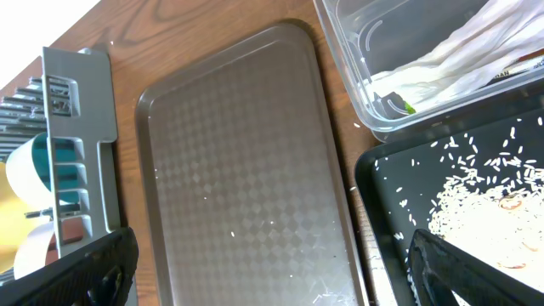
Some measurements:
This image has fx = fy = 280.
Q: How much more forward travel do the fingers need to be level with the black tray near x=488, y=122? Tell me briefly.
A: Estimated 149 mm.
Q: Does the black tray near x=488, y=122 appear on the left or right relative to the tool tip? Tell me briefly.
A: Right for the black tray near x=488, y=122.
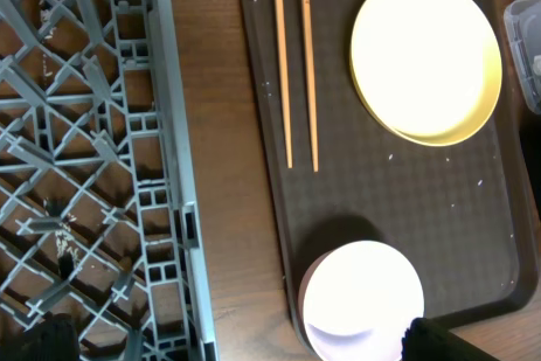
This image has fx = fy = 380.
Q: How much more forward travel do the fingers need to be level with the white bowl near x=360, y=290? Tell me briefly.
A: Estimated 234 mm.
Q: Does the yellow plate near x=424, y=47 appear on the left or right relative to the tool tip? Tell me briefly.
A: Right for the yellow plate.
